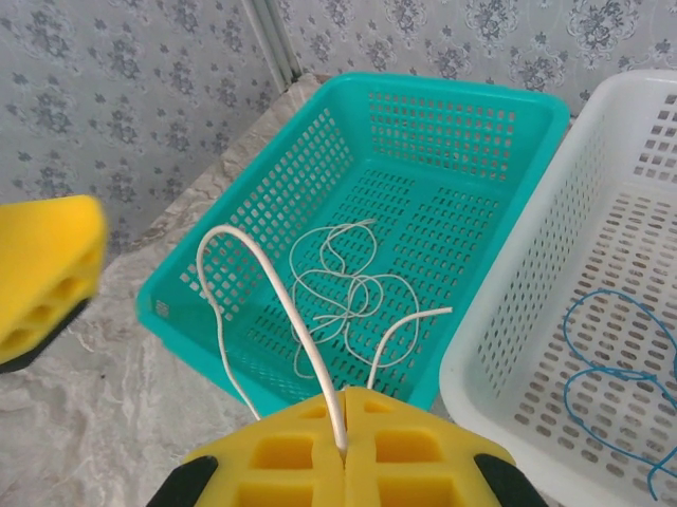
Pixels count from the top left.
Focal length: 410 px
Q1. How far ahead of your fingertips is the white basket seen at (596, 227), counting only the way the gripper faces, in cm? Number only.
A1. 28.8

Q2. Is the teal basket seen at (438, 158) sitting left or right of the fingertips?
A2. right

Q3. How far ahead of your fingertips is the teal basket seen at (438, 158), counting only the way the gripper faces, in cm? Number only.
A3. 40.0

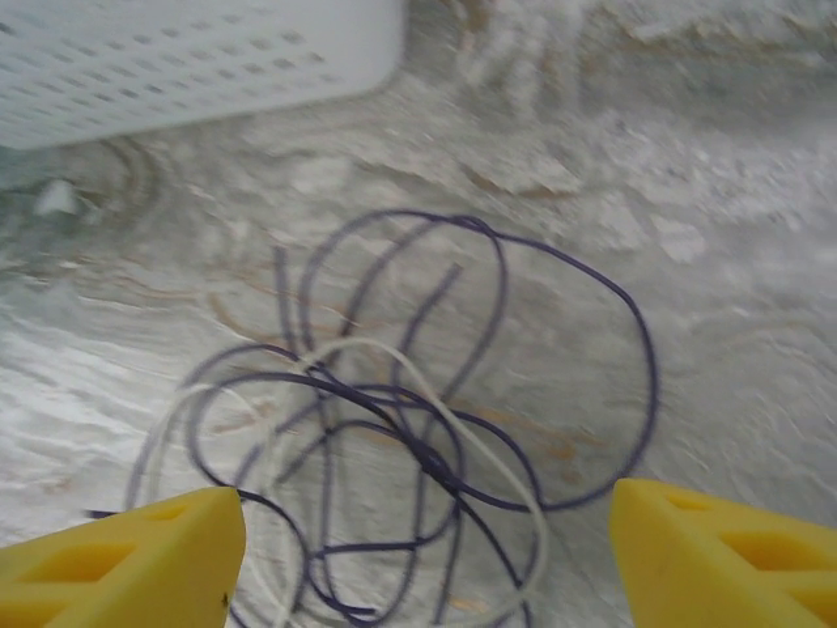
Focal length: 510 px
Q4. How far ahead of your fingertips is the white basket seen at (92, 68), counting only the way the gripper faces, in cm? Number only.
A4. 11.1

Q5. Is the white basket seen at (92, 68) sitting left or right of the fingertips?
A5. left

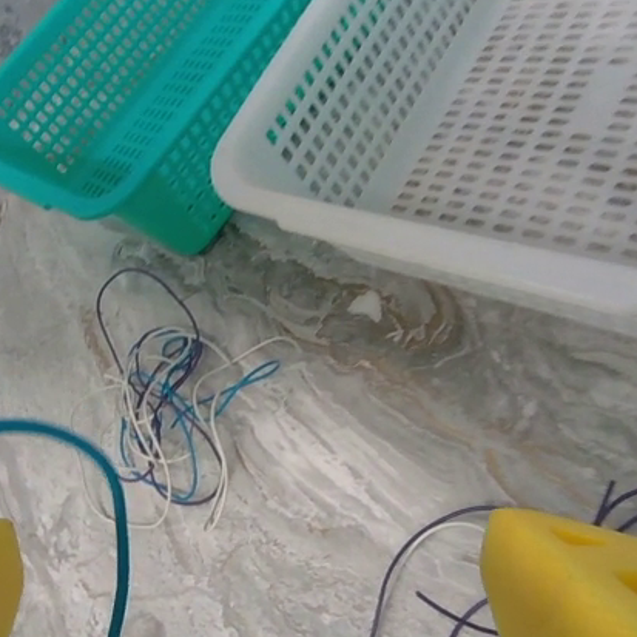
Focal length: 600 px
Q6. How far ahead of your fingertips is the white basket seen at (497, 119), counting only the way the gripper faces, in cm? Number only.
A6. 30.9

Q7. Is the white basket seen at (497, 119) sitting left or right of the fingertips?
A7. right

